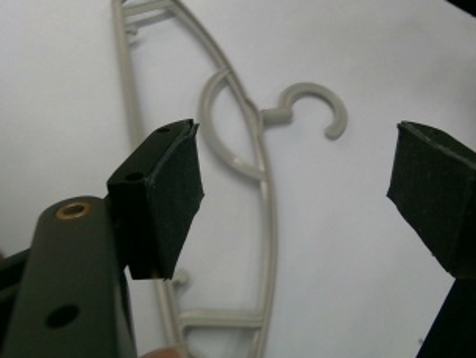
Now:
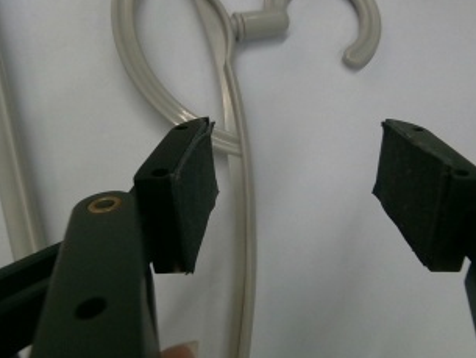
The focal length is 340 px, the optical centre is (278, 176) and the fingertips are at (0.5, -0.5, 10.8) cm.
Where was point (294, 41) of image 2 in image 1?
[296, 125]
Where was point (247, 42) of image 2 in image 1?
[269, 125]
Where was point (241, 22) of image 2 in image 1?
[266, 114]
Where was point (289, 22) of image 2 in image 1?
[293, 114]
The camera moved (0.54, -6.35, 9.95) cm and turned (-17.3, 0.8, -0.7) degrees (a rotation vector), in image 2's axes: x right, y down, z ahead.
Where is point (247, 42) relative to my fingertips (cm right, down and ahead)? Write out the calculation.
In image 1: (269, 125)
Lens distortion: small
Without the rotation = (269, 125) rotated by (17.3, -0.8, 0.7) degrees = (264, 11)
Disparity in y = 11 - 42 = -31 px
Pixels from centre = 11 - 176 = -165 px
Depth = (focal length * move down - pixels from centre * move ahead) / disparity = (340 * (-6.35) - (-165) * 9.95) / (-31) = (-2159 - (-1641.75)) / (-31) = -517.25 / (-31) = 16.7 cm
Right of the camera = (x - centre x) * depth / focal length = (247 - 278) * 16.7 / 340 = -1.5 cm
Down from the camera = (y - centre y) * depth / focal length = (42 - 176) * 16.7 / 340 = -6.6 cm
From the fingertips = (right, down, depth) - fingertips = (-1.5, -6.6, 16.7) - (0.5, -0.5, 10.8) = (-2.0, -6.1, 5.9) cm
Between the fingers? no
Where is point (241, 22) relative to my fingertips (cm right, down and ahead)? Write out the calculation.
In image 1: (266, 114)
Lens distortion: small
Without the rotation = (266, 114) rotated by (17.3, -0.8, 0.7) degrees = (261, -2)
Disparity in y = -2 - 22 = -24 px
Pixels from centre = -2 - 176 = -178 px
Depth = (focal length * move down - pixels from centre * move ahead) / disparity = (340 * (-6.35) - (-178) * 9.95) / (-24) = (-2159 - (-1771.1)) / (-24) = -387.9 / (-24) = 16.2 cm
Right of the camera = (x - centre x) * depth / focal length = (241 - 278) * 16.2 / 340 = -1.8 cm
Down from the camera = (y - centre y) * depth / focal length = (22 - 176) * 16.2 / 340 = -7.3 cm
From the fingertips = (right, down, depth) - fingertips = (-1.8, -7.3, 16.2) - (0.5, -0.5, 10.8) = (-2.3, -6.8, 5.4) cm
Between the fingers? no
